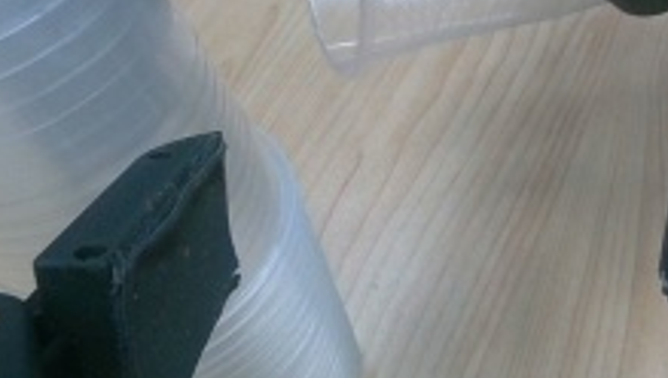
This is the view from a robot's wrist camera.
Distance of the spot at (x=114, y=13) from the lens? 10.6 cm
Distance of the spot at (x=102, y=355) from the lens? 7.2 cm
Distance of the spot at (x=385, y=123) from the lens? 29.2 cm
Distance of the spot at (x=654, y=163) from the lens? 24.9 cm
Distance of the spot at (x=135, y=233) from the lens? 7.6 cm
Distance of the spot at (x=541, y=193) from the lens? 25.1 cm
